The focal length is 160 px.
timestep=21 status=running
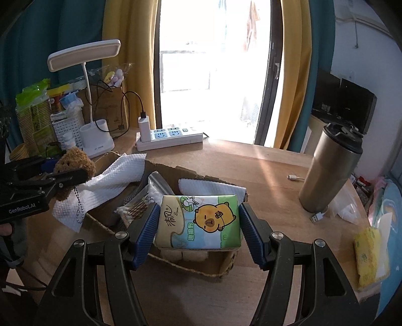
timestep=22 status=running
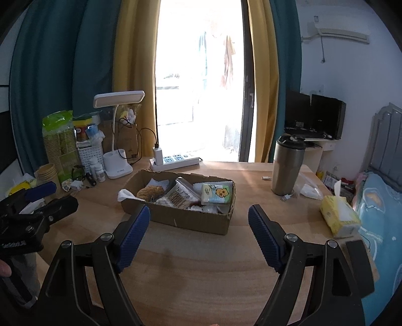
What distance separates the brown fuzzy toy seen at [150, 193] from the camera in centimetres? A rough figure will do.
36 cm.
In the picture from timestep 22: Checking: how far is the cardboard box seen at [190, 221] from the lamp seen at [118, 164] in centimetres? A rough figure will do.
39 cm.
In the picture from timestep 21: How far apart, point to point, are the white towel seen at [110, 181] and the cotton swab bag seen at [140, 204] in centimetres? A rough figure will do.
8 cm.
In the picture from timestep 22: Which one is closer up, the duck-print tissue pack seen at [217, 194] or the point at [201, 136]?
The duck-print tissue pack seen at [217, 194].
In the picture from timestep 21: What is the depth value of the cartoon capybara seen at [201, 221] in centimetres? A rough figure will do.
11 cm.
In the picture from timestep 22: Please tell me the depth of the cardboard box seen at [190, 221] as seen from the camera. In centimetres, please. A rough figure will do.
30 cm.
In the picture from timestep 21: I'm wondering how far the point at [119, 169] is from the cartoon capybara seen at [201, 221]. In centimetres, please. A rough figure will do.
18 cm.
